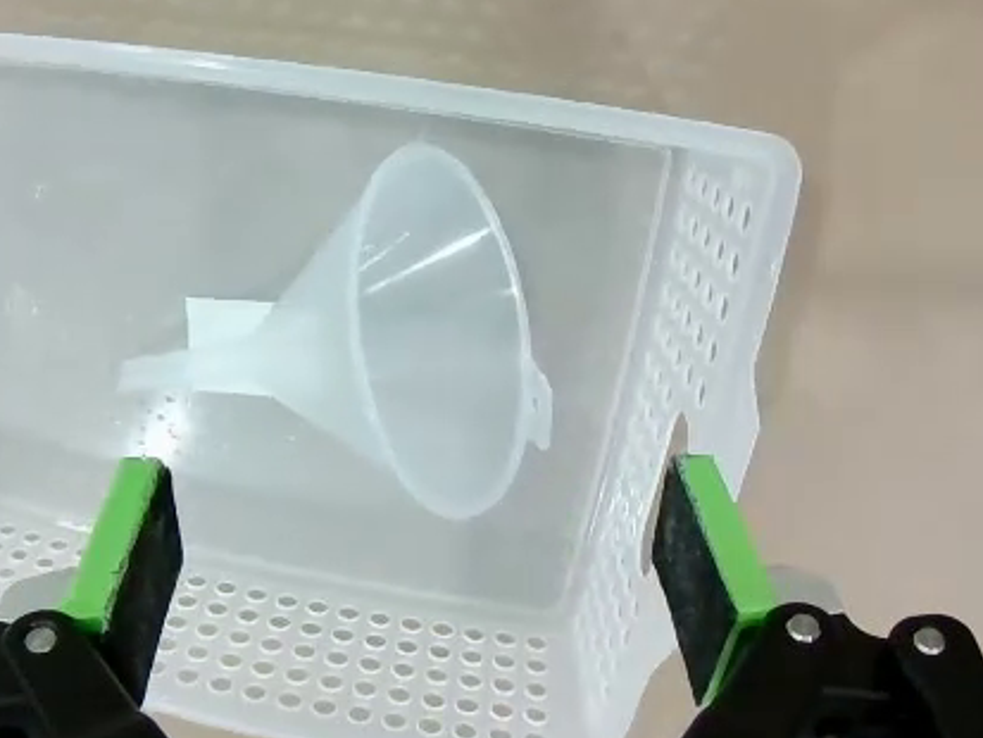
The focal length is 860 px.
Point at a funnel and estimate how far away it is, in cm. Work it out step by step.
Pixel: (422, 332)
Endpoints: (296, 277), (468, 517)
Apparent span = √((468 - 296)² + (517 - 277)²) = 295 px
Actual span ≈ 10.6 cm
Depth = focal length × actual span / apparent span = 860 × 10.6 / 295 = 30.9 cm
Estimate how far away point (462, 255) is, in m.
0.277
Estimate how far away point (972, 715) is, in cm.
6.9
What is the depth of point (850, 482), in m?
0.280
